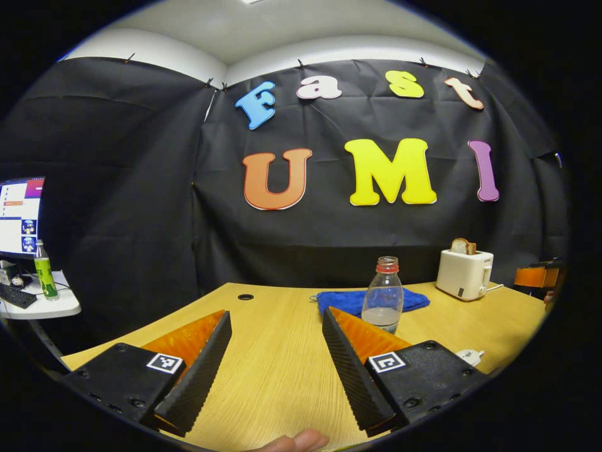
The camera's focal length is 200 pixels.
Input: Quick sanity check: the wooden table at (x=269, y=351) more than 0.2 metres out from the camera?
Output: yes
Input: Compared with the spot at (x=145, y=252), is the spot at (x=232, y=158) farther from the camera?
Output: yes
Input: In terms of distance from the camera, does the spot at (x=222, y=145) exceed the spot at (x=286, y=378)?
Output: yes
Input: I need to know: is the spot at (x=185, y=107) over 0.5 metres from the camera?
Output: yes
